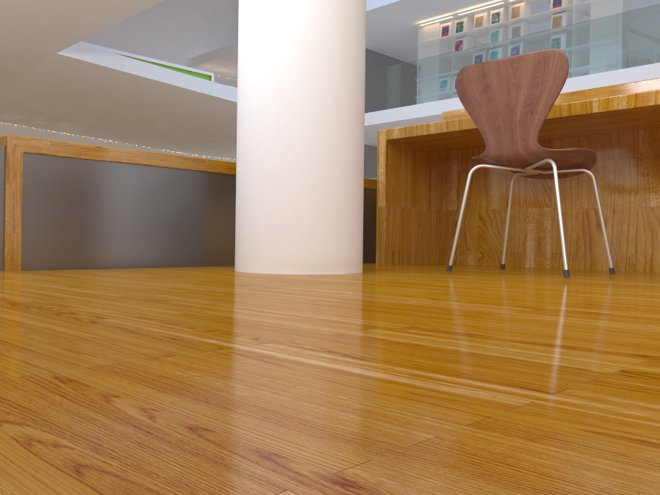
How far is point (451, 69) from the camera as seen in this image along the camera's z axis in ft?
33.1

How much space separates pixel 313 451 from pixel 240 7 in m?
1.99

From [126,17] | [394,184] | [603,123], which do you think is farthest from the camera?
[126,17]

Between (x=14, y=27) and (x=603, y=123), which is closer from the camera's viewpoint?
(x=603, y=123)

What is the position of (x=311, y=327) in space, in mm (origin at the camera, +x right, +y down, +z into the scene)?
(-22, 93, 749)

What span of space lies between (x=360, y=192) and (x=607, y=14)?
29.7 ft

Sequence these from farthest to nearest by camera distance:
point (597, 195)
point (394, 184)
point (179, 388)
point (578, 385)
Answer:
point (394, 184)
point (597, 195)
point (578, 385)
point (179, 388)

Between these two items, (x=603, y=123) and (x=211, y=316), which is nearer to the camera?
(x=211, y=316)

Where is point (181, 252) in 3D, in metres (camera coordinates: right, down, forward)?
(-0.55, 0.02, 2.37)

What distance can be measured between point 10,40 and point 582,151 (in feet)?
25.6

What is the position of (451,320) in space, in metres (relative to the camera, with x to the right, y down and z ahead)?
(0.16, 0.09, 0.83)

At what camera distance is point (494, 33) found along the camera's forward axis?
35.4 ft

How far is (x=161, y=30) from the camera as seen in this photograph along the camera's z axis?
14534 millimetres

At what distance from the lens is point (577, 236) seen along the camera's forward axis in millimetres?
2689

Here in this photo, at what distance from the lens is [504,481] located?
10.7 inches

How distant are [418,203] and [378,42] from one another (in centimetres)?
1069

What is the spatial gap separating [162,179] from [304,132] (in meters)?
0.65

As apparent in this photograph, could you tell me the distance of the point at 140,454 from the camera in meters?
0.30

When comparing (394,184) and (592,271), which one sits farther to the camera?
(394,184)

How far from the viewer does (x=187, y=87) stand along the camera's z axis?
9.63 m

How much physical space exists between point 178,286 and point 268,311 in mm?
508

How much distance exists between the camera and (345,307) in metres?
0.99

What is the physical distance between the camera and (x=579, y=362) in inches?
21.6
